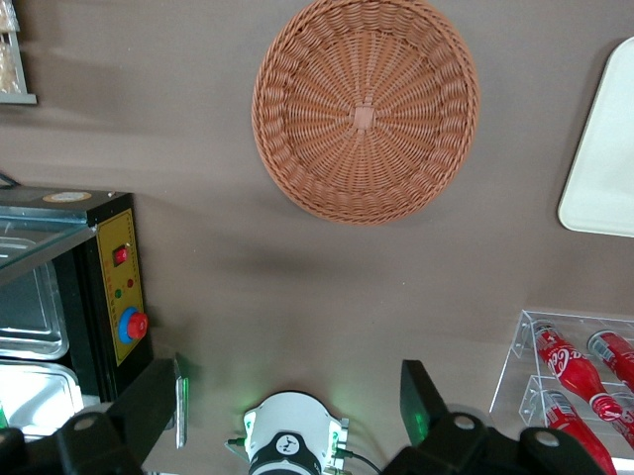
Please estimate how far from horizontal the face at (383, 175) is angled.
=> about 1 degree
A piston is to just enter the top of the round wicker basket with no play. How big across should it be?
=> about 27.5cm
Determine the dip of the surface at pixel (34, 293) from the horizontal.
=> about 5 degrees
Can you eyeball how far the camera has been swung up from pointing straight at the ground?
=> about 19 degrees
